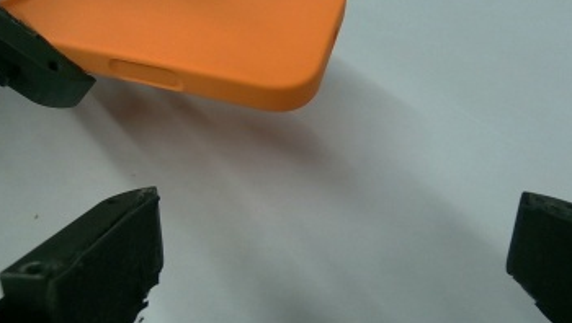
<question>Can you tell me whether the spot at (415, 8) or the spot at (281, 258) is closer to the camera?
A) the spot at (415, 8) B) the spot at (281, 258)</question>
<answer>B</answer>
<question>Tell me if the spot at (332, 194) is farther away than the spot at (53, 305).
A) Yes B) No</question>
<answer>A</answer>
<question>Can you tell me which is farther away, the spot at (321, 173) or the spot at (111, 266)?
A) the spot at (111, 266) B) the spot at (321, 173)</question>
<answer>B</answer>
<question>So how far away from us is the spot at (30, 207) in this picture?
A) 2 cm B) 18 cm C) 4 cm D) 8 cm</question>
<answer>B</answer>
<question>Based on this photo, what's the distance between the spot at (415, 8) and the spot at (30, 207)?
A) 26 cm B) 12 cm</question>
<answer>A</answer>
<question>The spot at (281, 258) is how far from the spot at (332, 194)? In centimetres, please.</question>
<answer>4 cm</answer>
